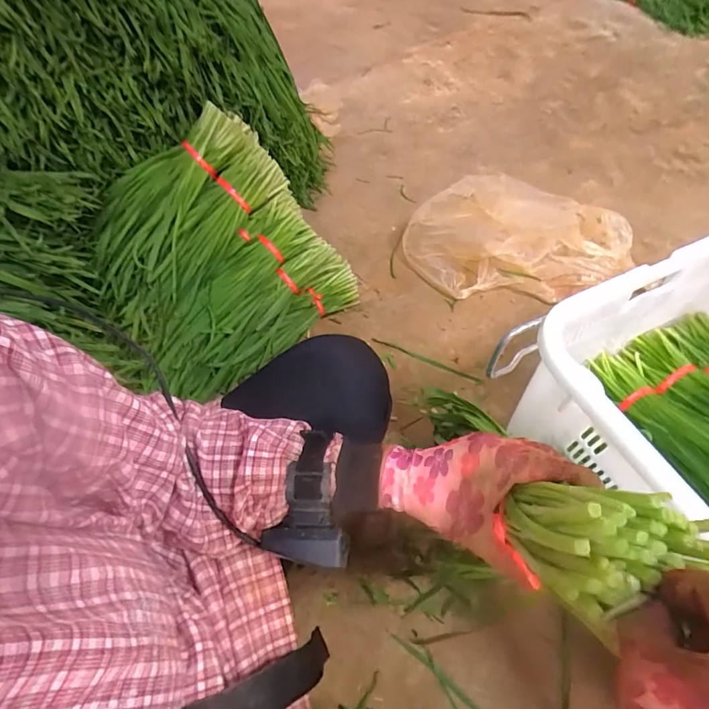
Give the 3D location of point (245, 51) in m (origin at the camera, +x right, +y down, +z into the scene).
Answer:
(-0.232, -0.647, 0.923)

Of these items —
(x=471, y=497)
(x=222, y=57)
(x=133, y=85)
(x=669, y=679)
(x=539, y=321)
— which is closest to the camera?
(x=669, y=679)

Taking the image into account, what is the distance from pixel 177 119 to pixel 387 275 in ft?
1.816

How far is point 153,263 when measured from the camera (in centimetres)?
84.2

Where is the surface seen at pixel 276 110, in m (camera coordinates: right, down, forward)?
(-0.177, -0.554, 0.982)

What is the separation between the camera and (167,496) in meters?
0.328

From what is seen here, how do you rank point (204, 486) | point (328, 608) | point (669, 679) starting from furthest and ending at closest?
point (328, 608) > point (204, 486) > point (669, 679)

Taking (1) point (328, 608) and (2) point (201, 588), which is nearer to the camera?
(2) point (201, 588)

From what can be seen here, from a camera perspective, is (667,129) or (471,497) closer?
(471,497)

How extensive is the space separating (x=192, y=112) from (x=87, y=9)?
220 millimetres

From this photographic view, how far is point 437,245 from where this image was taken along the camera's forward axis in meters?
1.051

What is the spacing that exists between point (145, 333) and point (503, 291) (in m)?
0.790

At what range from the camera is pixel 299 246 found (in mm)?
905

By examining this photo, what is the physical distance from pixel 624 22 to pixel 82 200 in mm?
2586

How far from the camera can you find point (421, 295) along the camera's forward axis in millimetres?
1028

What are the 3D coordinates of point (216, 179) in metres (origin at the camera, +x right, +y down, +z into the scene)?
(-0.273, -0.345, 0.853)

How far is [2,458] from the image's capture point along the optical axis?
19.8 cm

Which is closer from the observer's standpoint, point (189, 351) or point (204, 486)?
point (204, 486)

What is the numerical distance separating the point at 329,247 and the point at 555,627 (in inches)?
30.69

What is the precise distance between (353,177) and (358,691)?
1.204 m

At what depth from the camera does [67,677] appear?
18.1 cm

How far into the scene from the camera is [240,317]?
2.805 ft

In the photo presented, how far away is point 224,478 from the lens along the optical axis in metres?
0.352
